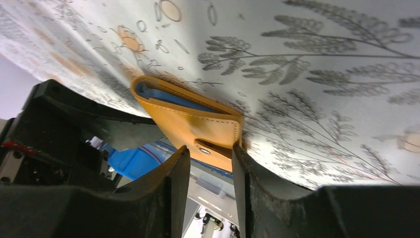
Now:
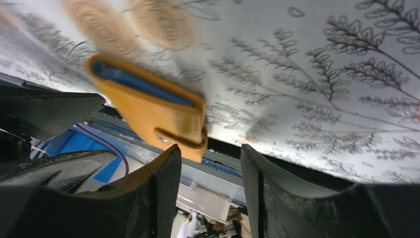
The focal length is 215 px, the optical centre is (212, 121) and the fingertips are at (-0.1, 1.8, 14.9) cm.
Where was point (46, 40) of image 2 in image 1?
[109, 83]
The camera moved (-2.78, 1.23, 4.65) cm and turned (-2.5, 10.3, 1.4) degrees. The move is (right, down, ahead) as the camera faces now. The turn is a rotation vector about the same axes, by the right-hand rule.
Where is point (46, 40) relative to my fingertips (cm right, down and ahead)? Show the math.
Match in image 1: (109, 83)
Lens distortion: small
Corrected for the turn = (109, 83) rotated by (2.5, -10.3, -1.4) degrees = (54, 72)
Parallax in y = 72 - 40 = 32 px
Pixels from centre = 72 - 121 = -49 px
Depth = (focal length × move down - pixels from centre × move ahead) / parallax = (215 × 1.23 - (-49) × 4.65) / 32 = (264.45 - (-227.85)) / 32 = 492.3 / 32 = 15.4 cm
Right of the camera = (x - centre x) × depth / focal length = (46 - 212) × 15.4 / 215 = -11.9 cm
Down from the camera = (y - centre y) × depth / focal length = (40 - 121) × 15.4 / 215 = -5.8 cm
Offset = (right, down, depth) - fingertips = (-11.9, -5.8, 15.4) - (-0.1, 1.8, 14.9) = (-11.8, -7.6, 0.5) cm
Would the fingertips close on that exact spot? no
